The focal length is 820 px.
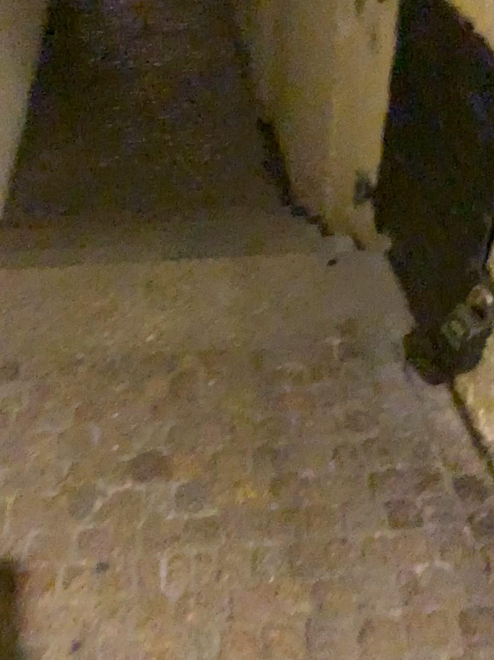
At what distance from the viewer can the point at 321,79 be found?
289cm

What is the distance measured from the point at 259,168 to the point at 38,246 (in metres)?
2.00

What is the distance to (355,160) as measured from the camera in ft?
7.74

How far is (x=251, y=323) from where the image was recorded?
1821mm

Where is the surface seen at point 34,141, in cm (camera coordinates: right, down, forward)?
(-113, -100, 433)

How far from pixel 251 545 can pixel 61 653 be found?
1.15ft

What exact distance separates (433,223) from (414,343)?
256 millimetres

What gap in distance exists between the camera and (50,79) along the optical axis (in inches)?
195

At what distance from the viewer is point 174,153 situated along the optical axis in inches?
164

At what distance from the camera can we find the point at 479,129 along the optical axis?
144 cm

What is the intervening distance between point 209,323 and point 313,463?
1.47ft

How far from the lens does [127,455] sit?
1.54 m

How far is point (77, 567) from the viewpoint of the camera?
137 centimetres

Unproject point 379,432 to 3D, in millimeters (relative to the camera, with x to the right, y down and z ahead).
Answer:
(255, 197, 1577)

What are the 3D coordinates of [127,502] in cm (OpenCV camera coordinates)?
(-21, 31, 146)

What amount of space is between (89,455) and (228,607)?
410 mm

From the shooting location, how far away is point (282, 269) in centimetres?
196
